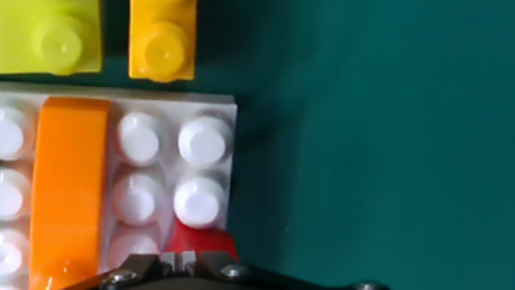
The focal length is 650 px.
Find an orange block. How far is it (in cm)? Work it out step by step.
Position in the image: (68, 183)
Opposite edges: (32, 197), (102, 202)
Size in the image = sqrt((102 - 32)**2 + (202 - 197)**2) = 70 px
True size ~ 3.3 cm
Distance from the camera = focal length * true size / size in the image = 650 * 3.3 / 70 = 30.6 cm
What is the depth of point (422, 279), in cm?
39.1
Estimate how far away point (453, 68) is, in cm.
36.2
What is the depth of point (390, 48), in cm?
35.7
